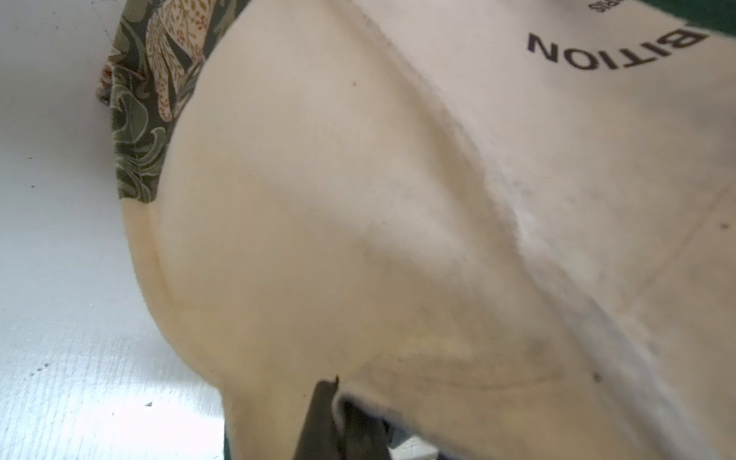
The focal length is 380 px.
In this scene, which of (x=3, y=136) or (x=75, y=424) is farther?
(x=75, y=424)

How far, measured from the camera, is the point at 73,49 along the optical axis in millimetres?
164

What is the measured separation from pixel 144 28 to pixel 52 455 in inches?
7.64

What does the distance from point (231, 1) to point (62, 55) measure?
9.3cm

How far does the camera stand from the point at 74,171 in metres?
0.17

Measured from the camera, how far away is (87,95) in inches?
6.68

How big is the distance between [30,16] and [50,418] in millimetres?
173

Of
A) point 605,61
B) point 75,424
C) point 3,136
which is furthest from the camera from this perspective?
point 75,424

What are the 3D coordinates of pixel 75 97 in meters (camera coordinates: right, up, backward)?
(-0.141, 0.060, -0.166)

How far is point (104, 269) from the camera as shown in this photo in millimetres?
182

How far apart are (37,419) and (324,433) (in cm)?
17.4

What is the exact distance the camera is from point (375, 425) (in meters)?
0.08

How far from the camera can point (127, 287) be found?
7.47 inches

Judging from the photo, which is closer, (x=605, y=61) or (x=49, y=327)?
(x=605, y=61)

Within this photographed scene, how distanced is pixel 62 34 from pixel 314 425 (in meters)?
0.20

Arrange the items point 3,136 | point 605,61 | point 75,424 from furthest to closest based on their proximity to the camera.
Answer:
point 75,424 > point 3,136 > point 605,61

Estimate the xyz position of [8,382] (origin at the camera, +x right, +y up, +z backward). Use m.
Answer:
(-0.159, -0.062, -0.163)

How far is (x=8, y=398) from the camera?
16.4 cm

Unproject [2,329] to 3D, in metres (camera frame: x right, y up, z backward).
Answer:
(-0.160, -0.040, -0.159)

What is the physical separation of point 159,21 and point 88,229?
0.10 metres

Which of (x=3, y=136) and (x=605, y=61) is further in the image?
(x=3, y=136)

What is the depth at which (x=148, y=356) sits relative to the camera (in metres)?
0.20

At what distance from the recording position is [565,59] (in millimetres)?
117
